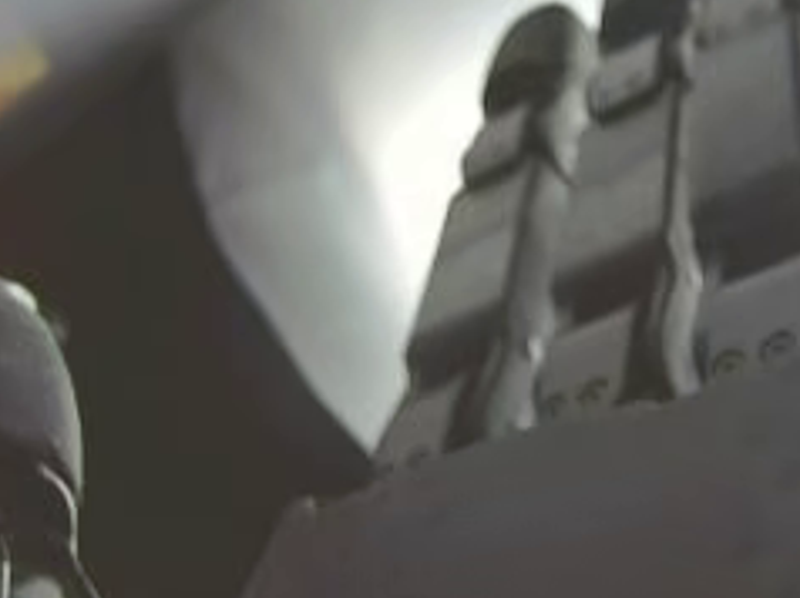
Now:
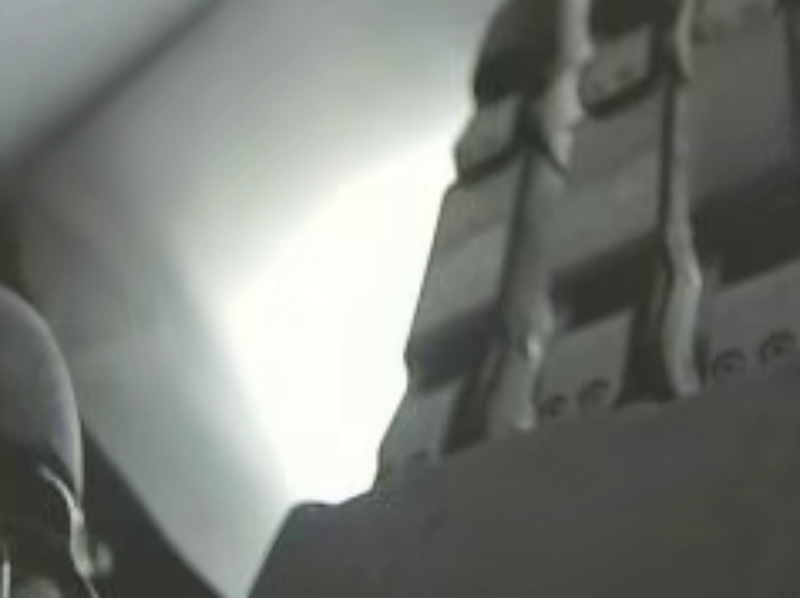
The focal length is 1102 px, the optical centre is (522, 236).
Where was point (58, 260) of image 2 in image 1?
[219, 101]
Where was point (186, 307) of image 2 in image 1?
[346, 154]
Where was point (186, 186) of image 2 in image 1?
[356, 32]
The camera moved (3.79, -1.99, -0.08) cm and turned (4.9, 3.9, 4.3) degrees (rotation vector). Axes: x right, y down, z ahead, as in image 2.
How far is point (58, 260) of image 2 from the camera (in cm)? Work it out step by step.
Same point in image 1: (219, 101)
Lens distortion: small
With the camera's turn undone = (219, 101) rotated by (-4.9, -3.9, -4.3) degrees = (133, 220)
Disparity in x = 133 − 58 = 75 px
Pixels from centre = 133 − 522 = -389 px
Depth = (focal length × move right − pixels from centre × move ahead) ÷ disparity = (1102 × 3.79 − (-389) × (-0.08)) ÷ 75 = (4176.58 − 31.12) ÷ 75 = 4145.46 ÷ 75 = 55.3 cm
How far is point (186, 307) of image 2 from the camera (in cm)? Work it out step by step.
Same point in image 1: (346, 154)
Lens distortion: small
With the camera's turn undone = (346, 154) rotated by (-4.9, -3.9, -4.3) degrees = (266, 264)
Disparity in x = 266 − 186 = 80 px
Pixels from centre = 266 − 522 = -256 px
Depth = (focal length × move right − pixels from centre × move ahead) ÷ disparity = (1102 × 3.79 − (-256) × (-0.08)) ÷ 80 = (4176.58 − 20.48) ÷ 80 = 4156.1 ÷ 80 = 52.0 cm
